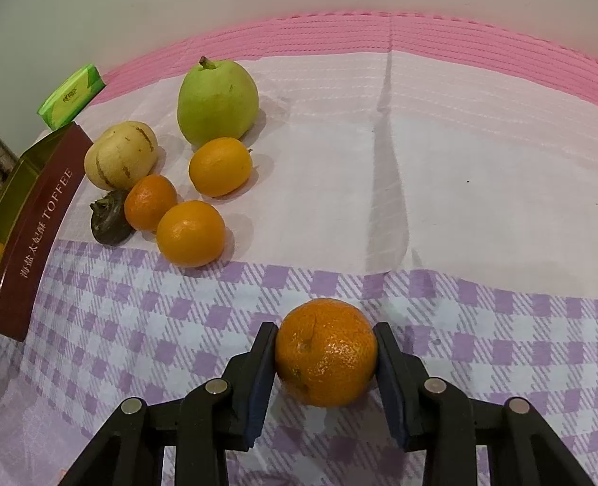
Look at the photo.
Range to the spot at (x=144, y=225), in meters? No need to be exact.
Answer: 0.17
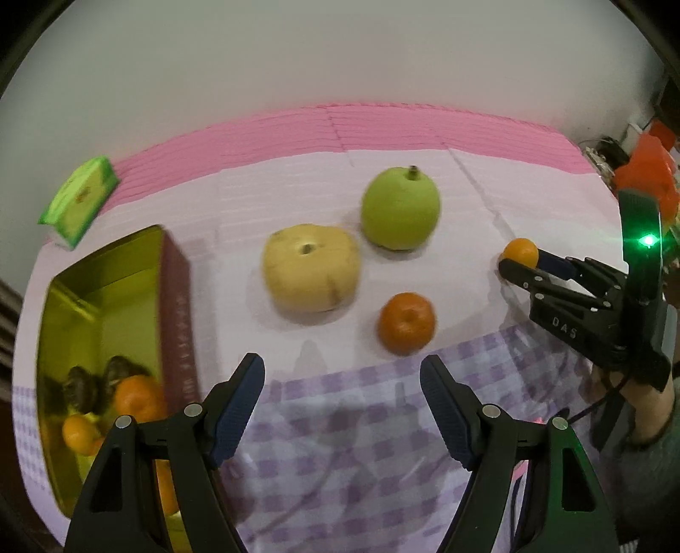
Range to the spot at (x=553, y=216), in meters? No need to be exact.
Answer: 0.26
